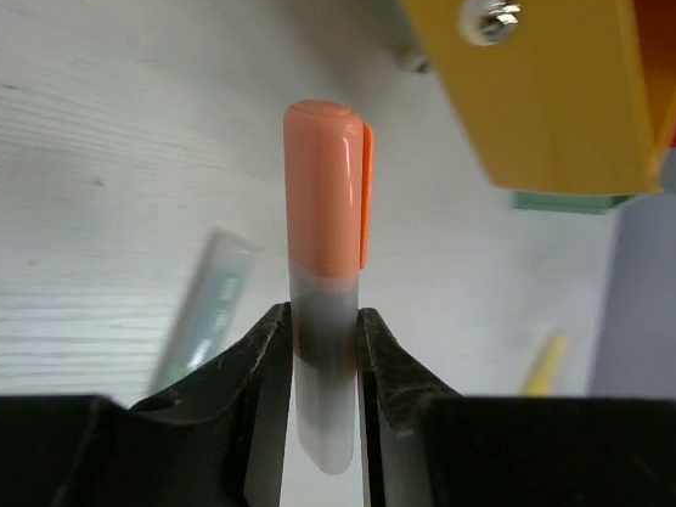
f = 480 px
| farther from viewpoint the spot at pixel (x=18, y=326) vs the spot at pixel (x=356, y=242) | The spot at pixel (x=18, y=326) |
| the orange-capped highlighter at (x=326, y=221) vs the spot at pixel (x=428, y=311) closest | The orange-capped highlighter at (x=326, y=221) |
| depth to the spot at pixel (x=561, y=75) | 179 millimeters |
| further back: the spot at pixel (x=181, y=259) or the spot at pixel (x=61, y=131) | The spot at pixel (x=181, y=259) |
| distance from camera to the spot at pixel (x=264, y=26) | 271 millimeters |
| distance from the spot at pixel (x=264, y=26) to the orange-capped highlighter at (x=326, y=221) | 198 millimeters |
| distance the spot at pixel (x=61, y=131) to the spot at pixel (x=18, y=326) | 85 millimeters |
